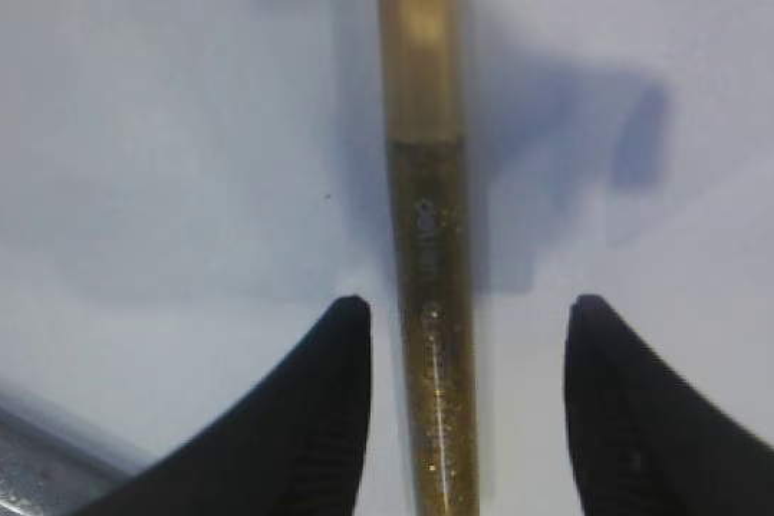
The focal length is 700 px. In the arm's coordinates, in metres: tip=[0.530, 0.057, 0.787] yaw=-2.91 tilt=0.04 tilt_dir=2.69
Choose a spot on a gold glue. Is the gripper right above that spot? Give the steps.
Gold glue: at (428, 227)
Where the gripper would land: (468, 312)
Offset right in the image ≈ -0.007 m
Offset up in the image ≈ 0.018 m
Image right, in the arm's axes = (cos(yaw), sin(yaw)) = (cos(-2.91), sin(-2.91)) = (-0.973, -0.230)
Image up, in the arm's axes = (-sin(yaw), cos(yaw)) = (0.230, -0.973)
Move = offset right × image right + offset up × image up = -0.007 × (-0.973, -0.230) + 0.018 × (0.230, -0.973) = (0.011, -0.016) m
Target = tip + move = (0.530, 0.057) + (0.011, -0.016) = (0.541, 0.041) m
Distance to move = √(0.011² + (-0.016)²) = 0.019 m
Lined up (within 0.02 m)? 0.019 < 0.02, so yes
